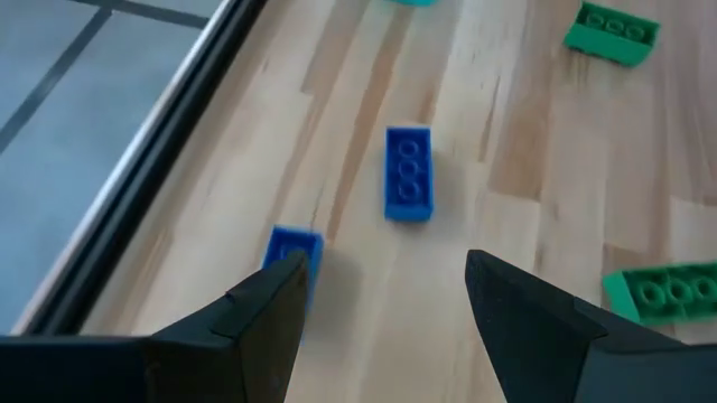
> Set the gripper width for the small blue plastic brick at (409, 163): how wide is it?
3.2 centimetres
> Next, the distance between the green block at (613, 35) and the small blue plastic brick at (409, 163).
20.8 centimetres
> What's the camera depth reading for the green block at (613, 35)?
29.2 centimetres
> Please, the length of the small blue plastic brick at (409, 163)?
6.8 centimetres
